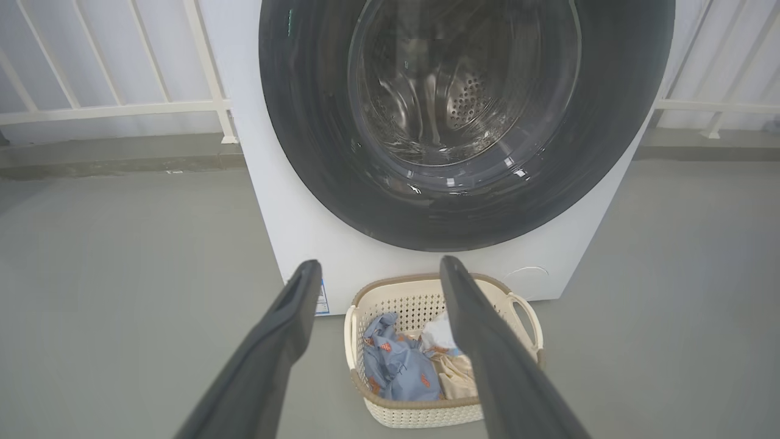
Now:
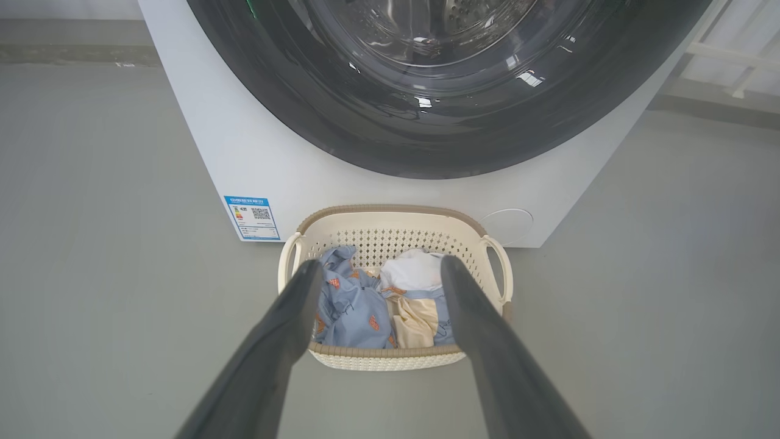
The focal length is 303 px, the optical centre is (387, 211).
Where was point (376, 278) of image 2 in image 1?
[417, 340]
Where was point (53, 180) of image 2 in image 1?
[124, 278]
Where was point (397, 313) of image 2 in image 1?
[442, 371]
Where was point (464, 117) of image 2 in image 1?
[478, 201]
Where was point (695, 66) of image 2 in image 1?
[668, 117]
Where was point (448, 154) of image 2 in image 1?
[470, 230]
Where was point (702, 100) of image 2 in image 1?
[681, 146]
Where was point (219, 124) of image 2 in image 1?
[290, 224]
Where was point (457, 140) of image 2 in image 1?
[475, 219]
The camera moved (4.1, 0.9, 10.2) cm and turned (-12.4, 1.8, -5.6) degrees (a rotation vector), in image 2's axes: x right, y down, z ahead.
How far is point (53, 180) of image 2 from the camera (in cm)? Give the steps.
Same point in image 1: (124, 278)
Lens distortion: too large to triangulate
Depth by eye: about 61.3 cm
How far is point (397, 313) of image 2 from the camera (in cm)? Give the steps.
Same point in image 1: (442, 371)
Lens distortion: small
With the camera's turn undone = (442, 371) rotated by (12.4, -1.8, 5.6) degrees = (417, 298)
Disparity in x = 417 - 397 = 20 px
Pixels from centre = 417 - 387 = 30 px
Depth = (focal length * move right - pixels from centre * move ahead) / disparity = (303 * 4.1 - 30 * 10.2) / 20 = (1242.3 - 306) / 20 = 936.3 / 20 = 46.8 cm
